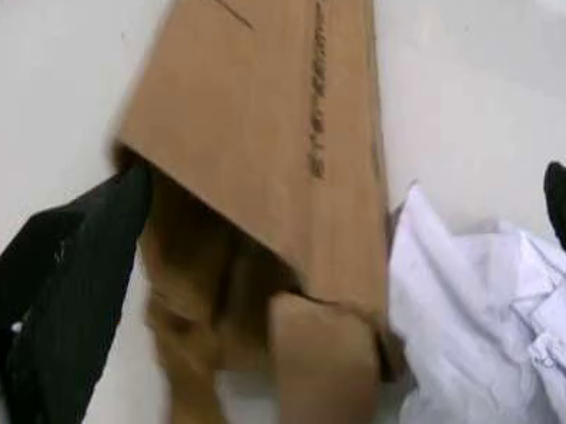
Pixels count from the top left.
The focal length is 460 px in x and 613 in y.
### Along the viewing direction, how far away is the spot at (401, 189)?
around 20.9 cm

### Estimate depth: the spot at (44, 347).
around 7.4 cm

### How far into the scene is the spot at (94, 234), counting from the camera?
around 9.1 cm

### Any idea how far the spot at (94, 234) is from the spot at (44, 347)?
around 2.1 cm

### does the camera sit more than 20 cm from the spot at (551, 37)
yes

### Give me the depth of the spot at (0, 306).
around 7.3 cm

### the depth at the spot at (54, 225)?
around 8.8 cm

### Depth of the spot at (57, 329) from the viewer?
around 7.8 cm

